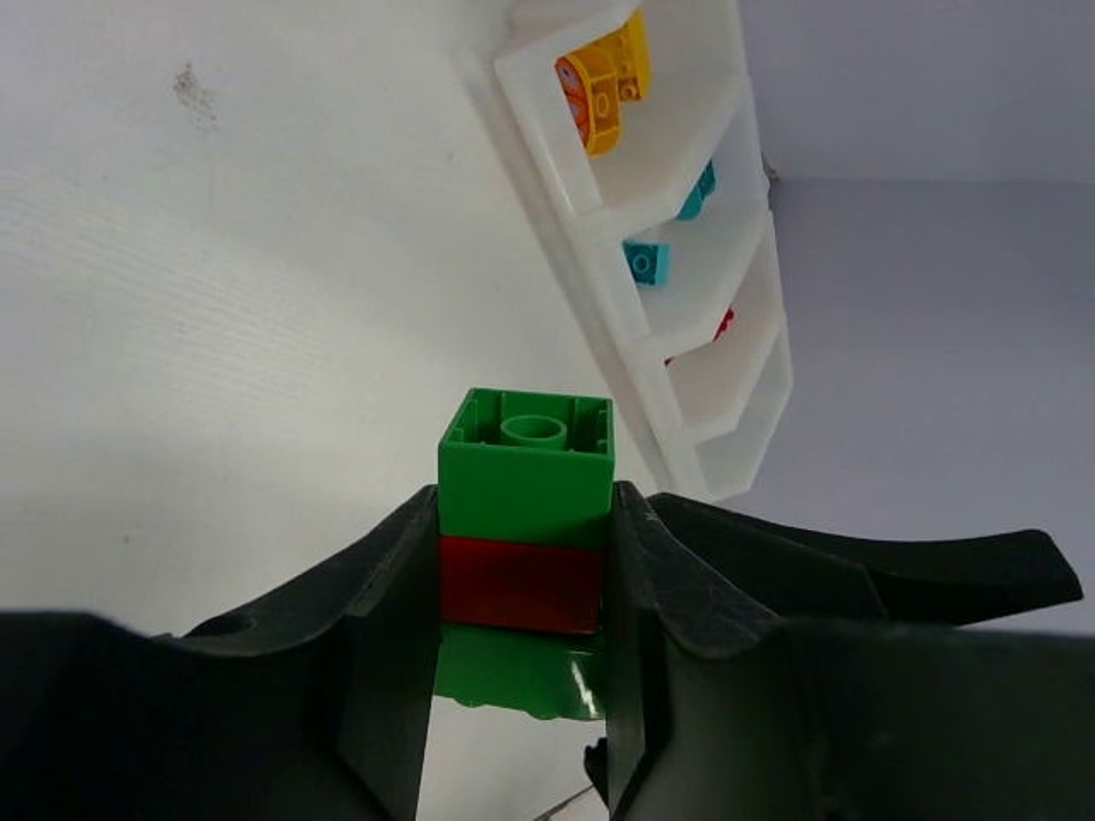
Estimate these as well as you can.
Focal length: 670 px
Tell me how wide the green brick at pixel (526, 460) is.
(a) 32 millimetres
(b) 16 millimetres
a
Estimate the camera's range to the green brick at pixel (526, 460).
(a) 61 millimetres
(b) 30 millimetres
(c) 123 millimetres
c
